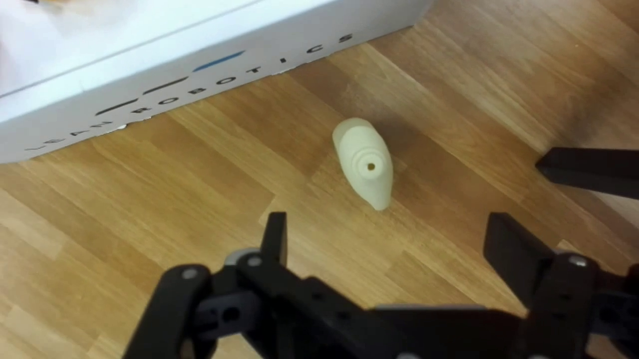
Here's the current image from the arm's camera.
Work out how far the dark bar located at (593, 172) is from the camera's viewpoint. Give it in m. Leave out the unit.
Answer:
0.212
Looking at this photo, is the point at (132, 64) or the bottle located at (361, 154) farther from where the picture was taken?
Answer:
bottle located at (361, 154)
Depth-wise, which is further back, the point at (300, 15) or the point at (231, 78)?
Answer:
point at (231, 78)
